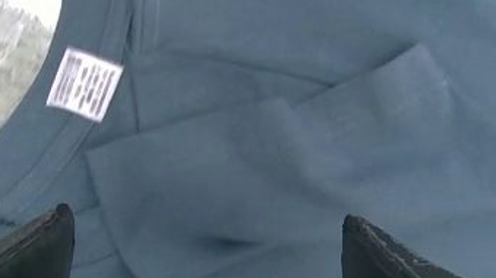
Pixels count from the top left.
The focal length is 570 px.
Query: If the gripper moves 50 mm forward, will its fingertips overshoot the white label?
Result: No
Query: If the robot picked up the blue cloth at 316,73, which horizontal direction would it need to carry it to reach the white label?
Result: left
